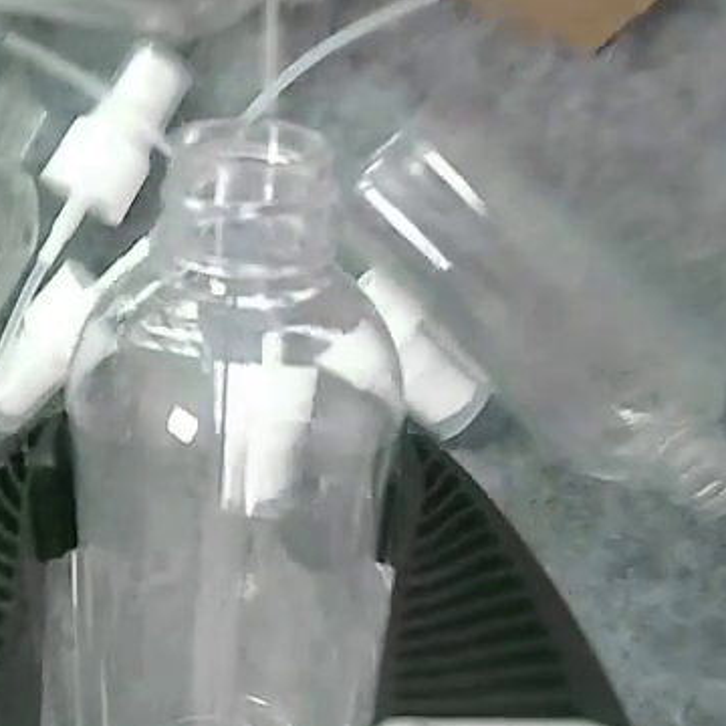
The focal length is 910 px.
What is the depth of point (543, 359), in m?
0.230
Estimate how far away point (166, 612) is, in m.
0.128
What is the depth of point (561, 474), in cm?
23.0
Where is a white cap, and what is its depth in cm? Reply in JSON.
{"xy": [99, 168], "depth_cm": 22.4}
